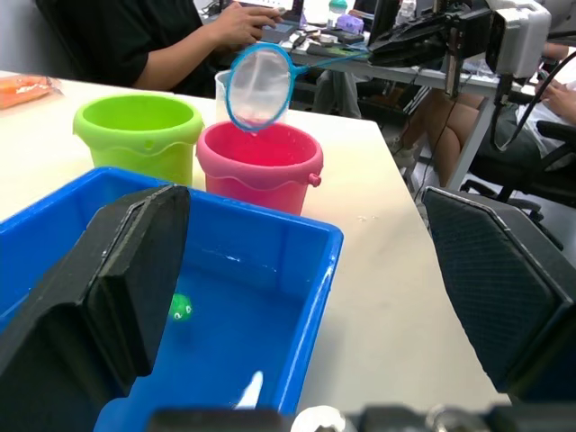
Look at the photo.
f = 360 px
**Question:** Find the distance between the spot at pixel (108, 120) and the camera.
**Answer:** Looking through the camera, the spot at pixel (108, 120) is about 352 millimeters away.

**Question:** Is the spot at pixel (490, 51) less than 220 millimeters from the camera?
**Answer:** No.

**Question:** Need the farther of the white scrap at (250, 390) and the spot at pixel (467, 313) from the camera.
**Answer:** Of the white scrap at (250, 390) and the spot at pixel (467, 313), the one farther from the camera is the white scrap at (250, 390).

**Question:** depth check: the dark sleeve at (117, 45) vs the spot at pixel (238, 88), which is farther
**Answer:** Given the dark sleeve at (117, 45) and the spot at pixel (238, 88), the farther one from the lens is the dark sleeve at (117, 45).

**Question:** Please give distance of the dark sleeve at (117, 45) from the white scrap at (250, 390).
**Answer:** The straight-line distance between the dark sleeve at (117, 45) and the white scrap at (250, 390) is 847 millimeters.

